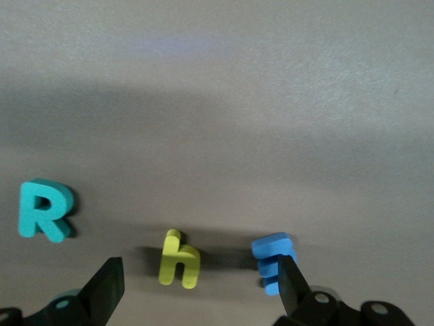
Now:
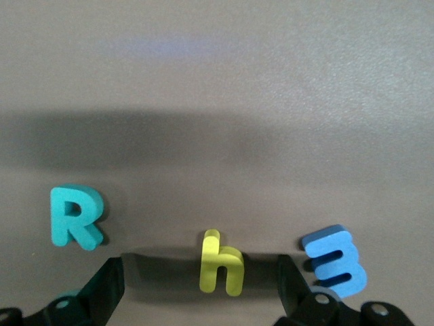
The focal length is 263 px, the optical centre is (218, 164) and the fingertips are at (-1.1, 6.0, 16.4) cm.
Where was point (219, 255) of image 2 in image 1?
[179, 252]
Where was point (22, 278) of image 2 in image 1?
out of view
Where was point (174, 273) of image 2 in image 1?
[135, 265]
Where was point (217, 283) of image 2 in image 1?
[174, 277]
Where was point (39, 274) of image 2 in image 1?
[2, 263]
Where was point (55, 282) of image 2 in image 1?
[19, 270]
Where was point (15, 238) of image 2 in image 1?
out of view
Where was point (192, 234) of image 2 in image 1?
[155, 232]
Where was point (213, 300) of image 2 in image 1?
[170, 291]
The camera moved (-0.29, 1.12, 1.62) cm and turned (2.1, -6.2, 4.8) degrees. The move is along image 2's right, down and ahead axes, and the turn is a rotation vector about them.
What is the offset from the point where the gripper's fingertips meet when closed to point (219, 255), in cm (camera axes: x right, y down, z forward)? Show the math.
Same point in image 1: (179, 252)
Lens distortion: small
With the camera's turn undone = (179, 252) rotated by (-2.1, 6.2, -4.8) degrees = (215, 264)
Parallax in y = 264 − 255 = 9 px, too small to triangulate
Depth by eye ≈ 13.7 cm
Right of the camera = (x − centre x) × depth / focal length = (219 − 218) × 13.7 / 263 = 0.1 cm
Down from the camera = (y − centre y) × depth / focal length = (255 − 164) × 13.7 / 263 = 4.7 cm
From the fingertips = (right, down, depth) − fingertips = (0.1, 4.7, 13.7) − (-1.1, 6.0, 16.4) = (1.2, -1.3, -2.7) cm
Between the fingers? maybe
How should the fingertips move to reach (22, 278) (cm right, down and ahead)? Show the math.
Same point in image 1: out of view, so can't triangulate
Depth by eye ≈ 15.9 cm
Right of the camera ≈ -12.0 cm
Down from the camera ≈ 7.0 cm
From the fingertips = (right, down, depth) − fingertips = (-12.0, 7.0, 15.9) − (-1.1, 6.0, 16.4) = (-10.9, 1.0, -0.5) cm
Between the fingers? no
